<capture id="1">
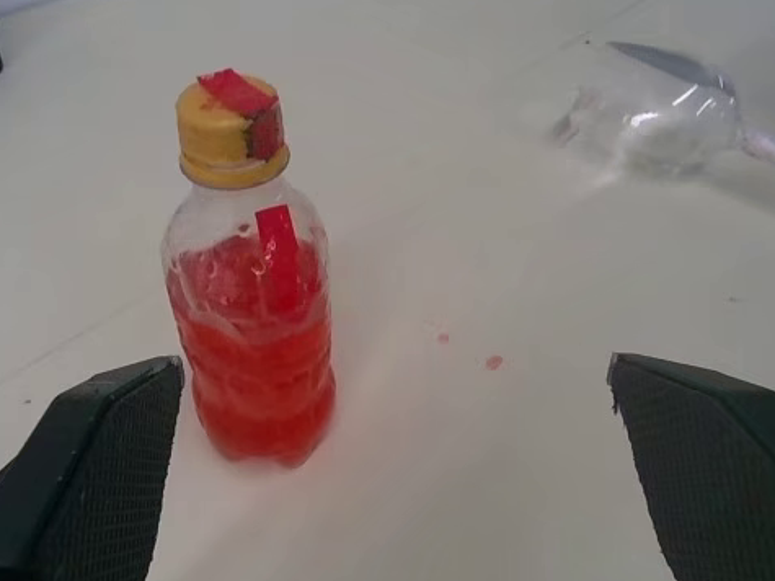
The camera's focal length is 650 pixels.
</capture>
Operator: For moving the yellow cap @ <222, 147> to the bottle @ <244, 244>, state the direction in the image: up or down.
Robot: down
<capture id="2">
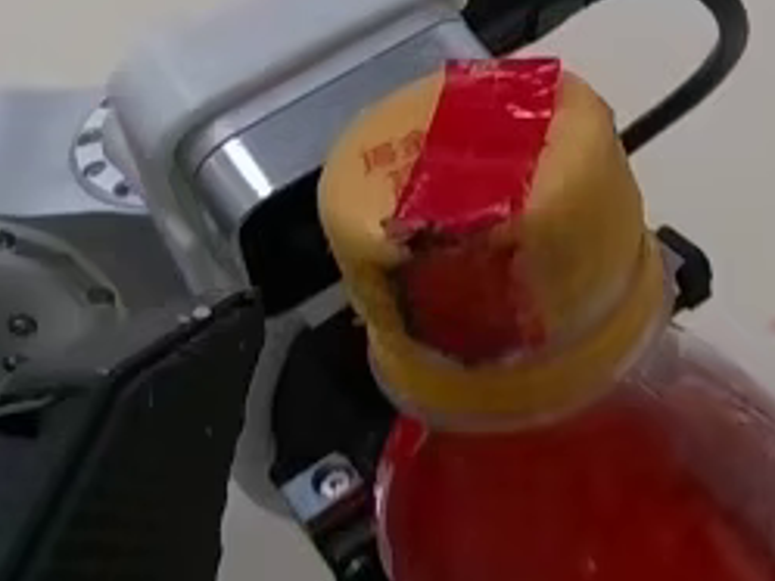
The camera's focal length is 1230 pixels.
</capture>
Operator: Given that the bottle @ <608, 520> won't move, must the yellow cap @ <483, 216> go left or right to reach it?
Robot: right
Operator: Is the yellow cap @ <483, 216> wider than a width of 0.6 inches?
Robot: Yes.
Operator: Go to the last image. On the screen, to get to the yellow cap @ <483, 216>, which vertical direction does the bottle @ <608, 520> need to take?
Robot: up
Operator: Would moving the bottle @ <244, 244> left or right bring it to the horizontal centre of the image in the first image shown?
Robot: right
